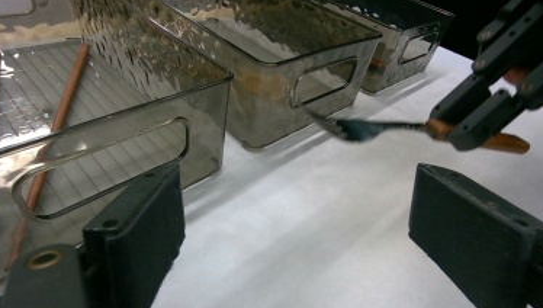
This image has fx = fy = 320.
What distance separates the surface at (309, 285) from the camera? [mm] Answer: 176mm
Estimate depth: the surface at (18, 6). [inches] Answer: 11.9in
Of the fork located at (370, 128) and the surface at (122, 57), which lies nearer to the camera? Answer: the fork located at (370, 128)
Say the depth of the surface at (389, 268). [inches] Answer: 7.6in
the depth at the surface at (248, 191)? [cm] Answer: 22.3cm
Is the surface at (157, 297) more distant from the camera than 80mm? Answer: yes
